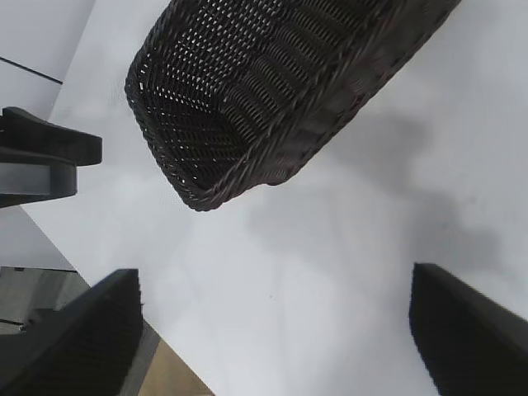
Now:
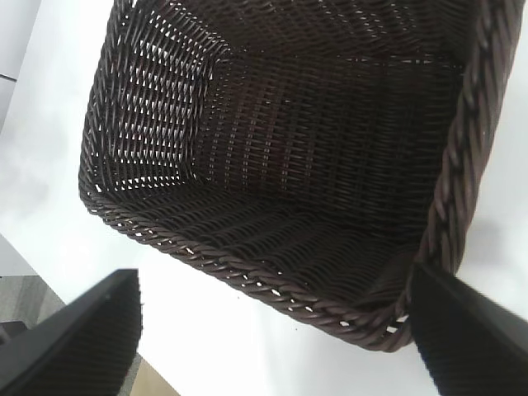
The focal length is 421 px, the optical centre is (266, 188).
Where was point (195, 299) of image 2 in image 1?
[228, 295]
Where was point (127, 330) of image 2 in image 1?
on the gripper
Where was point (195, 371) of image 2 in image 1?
[224, 364]
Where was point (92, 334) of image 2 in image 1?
on the gripper
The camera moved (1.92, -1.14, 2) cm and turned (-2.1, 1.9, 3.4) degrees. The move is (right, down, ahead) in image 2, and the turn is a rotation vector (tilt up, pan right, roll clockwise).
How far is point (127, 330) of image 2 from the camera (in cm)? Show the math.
In image 1: it moves with the camera, so can't triangulate
Depth ~ 11.2 cm
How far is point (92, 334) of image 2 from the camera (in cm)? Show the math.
In image 1: it moves with the camera, so can't triangulate
Depth ~ 9.5 cm
